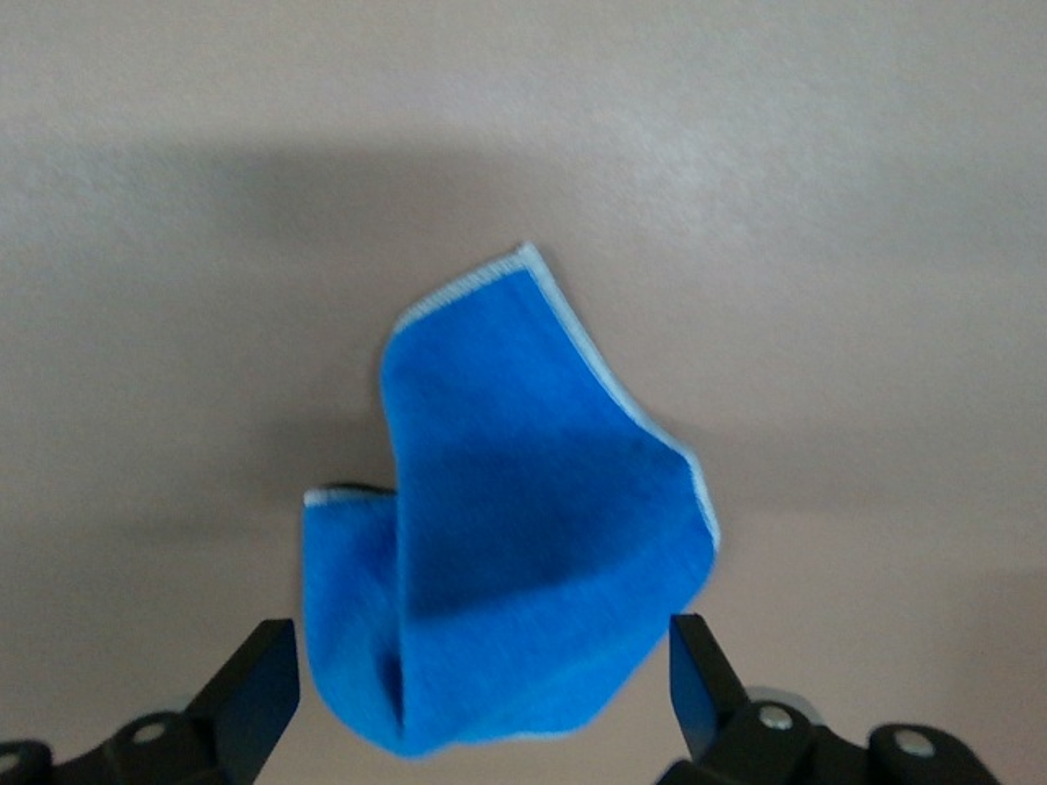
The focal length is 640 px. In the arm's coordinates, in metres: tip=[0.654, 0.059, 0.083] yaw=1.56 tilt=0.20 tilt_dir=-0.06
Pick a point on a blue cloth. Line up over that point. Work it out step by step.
Blue cloth: pixel (485, 601)
Spot straight below the gripper: (495, 524)
Offset right in the picture ~ -0.003 m
Offset up in the picture ~ -0.020 m
Picture right, in the arm's axes = (cos(yaw), sin(yaw)) = (cos(1.56), sin(1.56)) = (0.011, 1.000)
Picture up, in the arm's axes = (-sin(yaw), cos(yaw)) = (-1.000, 0.011)
Move = offset right * picture right + offset up * picture up = -0.003 * (0.011, 1.000) + (-0.020) * (-1.000, 0.011) = (0.020, -0.003) m
Goal = tip + move = (0.654, 0.059) + (0.020, -0.003) = (0.674, 0.056) m
Distance to move = sqrt(0.020**2 + (-0.003)**2) = 0.02022 m
Already lined up (within 0.02 m)? 0.02022 >= 0.02, so no
